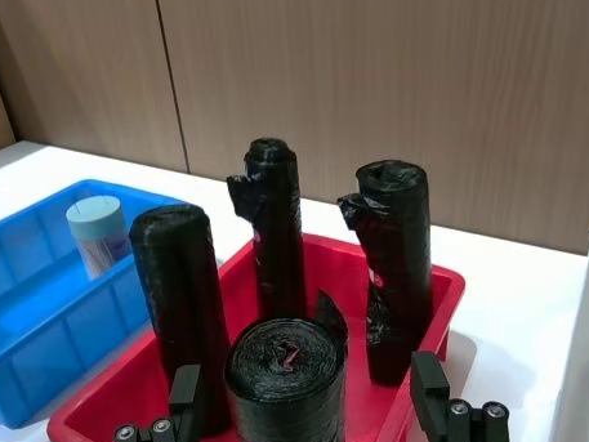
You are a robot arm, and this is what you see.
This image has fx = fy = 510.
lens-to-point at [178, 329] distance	29.9 centimetres.
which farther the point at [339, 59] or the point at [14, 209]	The point at [14, 209].
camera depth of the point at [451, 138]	52.0 centimetres.
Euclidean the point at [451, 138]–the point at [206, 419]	35.8 centimetres.
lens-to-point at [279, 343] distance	19.5 centimetres.
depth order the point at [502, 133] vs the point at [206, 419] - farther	The point at [502, 133].
